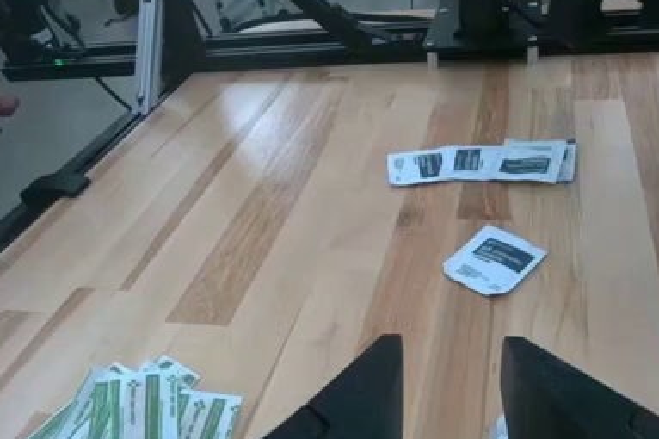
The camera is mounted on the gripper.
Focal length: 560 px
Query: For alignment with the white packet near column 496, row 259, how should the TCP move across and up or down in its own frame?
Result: right 5.2 cm; down 7.2 cm
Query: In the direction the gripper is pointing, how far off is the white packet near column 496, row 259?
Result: 24.7 cm
